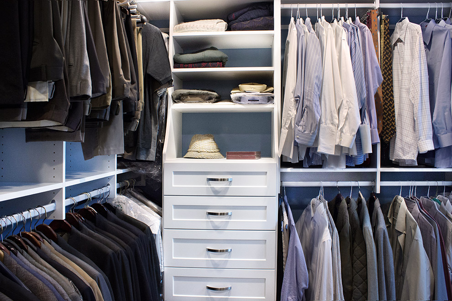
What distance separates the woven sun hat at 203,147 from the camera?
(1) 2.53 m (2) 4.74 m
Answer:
(1) 2.53 m
